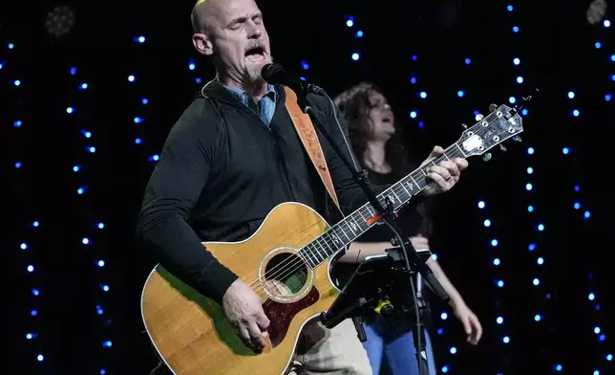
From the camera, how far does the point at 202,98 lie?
20.7 ft

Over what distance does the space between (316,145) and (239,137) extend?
0.38 m

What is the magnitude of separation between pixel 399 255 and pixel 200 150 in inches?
46.4

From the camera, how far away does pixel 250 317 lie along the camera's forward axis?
5453 millimetres

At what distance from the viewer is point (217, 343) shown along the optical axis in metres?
5.67

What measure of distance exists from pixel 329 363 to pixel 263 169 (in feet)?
2.48

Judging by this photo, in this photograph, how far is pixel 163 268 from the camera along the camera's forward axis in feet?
19.2

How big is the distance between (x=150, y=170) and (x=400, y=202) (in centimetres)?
260

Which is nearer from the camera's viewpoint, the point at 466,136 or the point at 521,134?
the point at 466,136

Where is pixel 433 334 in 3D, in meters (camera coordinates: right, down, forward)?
(0.74, 0.87, 9.59)

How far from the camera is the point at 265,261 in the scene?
579 cm

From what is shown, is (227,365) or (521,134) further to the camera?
(521,134)

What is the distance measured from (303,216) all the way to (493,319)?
4.01 meters

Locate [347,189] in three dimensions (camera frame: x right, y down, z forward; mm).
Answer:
(158, 10, 6473)

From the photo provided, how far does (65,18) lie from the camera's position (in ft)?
26.7

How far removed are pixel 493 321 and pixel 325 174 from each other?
3.70 metres

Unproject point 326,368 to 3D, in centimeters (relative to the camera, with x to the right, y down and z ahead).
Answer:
(7, 66, 594)

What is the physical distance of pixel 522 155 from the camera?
9648 mm

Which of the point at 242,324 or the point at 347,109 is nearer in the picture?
the point at 242,324

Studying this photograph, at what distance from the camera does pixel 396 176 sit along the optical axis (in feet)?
27.1

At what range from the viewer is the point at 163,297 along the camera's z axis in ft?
19.0
